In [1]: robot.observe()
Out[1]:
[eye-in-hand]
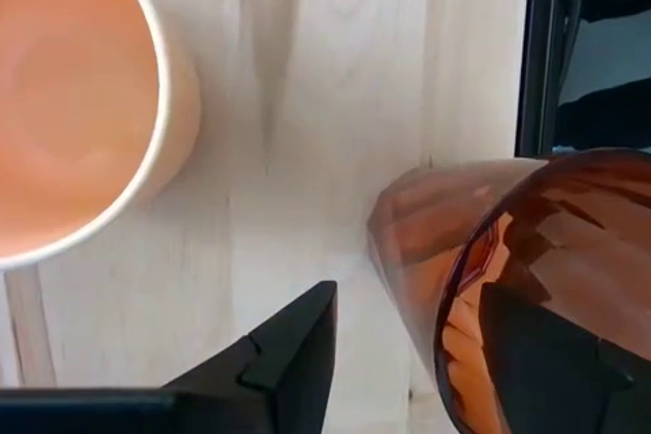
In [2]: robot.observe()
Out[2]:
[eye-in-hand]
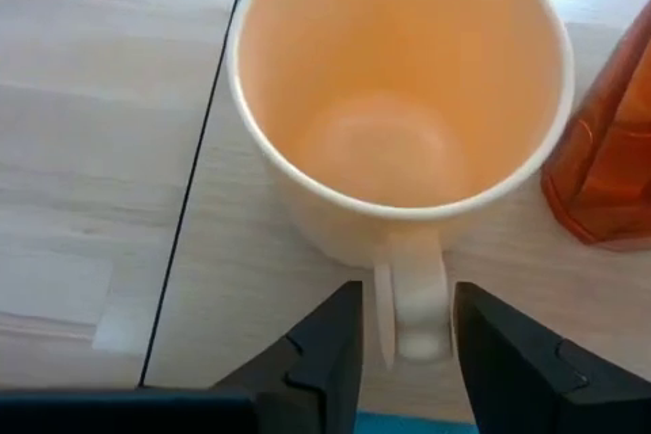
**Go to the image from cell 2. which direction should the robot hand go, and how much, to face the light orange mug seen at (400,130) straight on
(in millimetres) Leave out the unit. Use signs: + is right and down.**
[-1, -32]

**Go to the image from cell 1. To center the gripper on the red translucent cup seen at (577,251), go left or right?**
right

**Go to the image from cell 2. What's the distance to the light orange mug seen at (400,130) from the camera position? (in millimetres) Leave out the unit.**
172

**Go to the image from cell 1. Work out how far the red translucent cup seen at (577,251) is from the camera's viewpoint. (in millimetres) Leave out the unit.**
158

